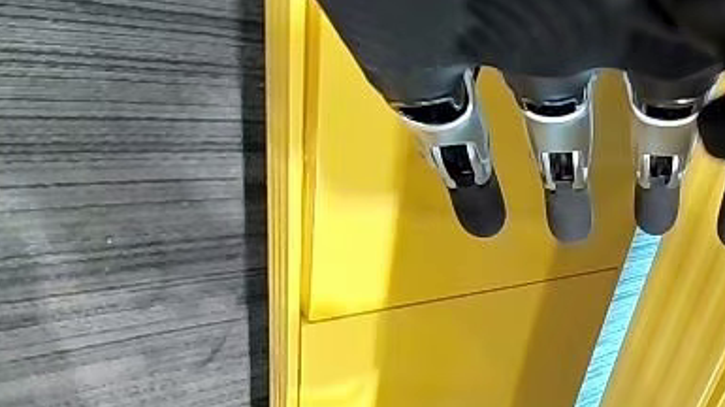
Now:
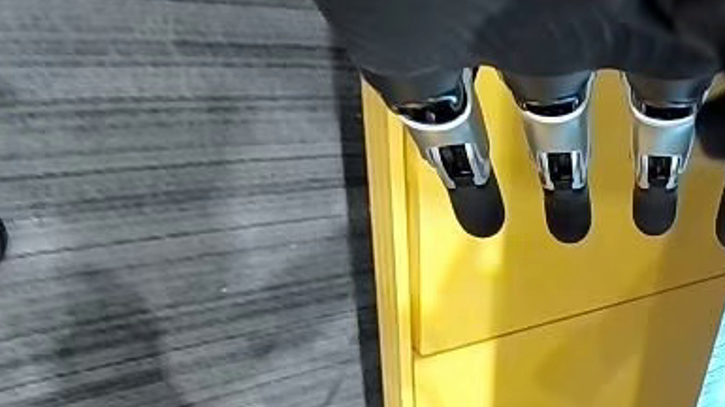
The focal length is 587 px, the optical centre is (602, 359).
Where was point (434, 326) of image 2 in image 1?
[324, 293]
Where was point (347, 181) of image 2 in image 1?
[245, 146]
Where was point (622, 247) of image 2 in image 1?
[510, 240]
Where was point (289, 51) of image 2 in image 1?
[194, 19]
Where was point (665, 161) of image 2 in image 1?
on the gripper
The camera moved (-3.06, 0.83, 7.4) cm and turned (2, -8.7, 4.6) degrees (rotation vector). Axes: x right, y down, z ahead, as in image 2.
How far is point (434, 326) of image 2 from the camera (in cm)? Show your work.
Match in image 1: (324, 293)
Lens distortion: small
With the camera's turn undone = (324, 293) rotated by (-2, 8.7, -4.6) degrees = (424, 335)
Disparity in x = 424 − 434 = -10 px
Pixels from centre = 424 − 602 = -178 px
Depth = (focal length × move right − pixels from centre × move ahead) / disparity = (587 × (-3.06) − (-178) × 7.4) / (-10) = (-1796.22 − (-1317.2)) / (-10) = -479.02 / (-10) = 47.9 cm
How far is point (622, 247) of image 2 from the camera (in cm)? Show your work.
Match in image 1: (510, 240)
Lens distortion: small
With the camera's turn undone = (510, 240) rotated by (-2, 8.7, -4.6) degrees = (592, 267)
Disparity in x = 592 − 622 = -30 px
Pixels from centre = 592 − 602 = -10 px
Depth = (focal length × move right − pixels from centre × move ahead) / disparity = (587 × (-3.06) − (-10) × 7.4) / (-30) = (-1796.22 − (-74)) / (-30) = -1722.22 / (-30) = 57.4 cm
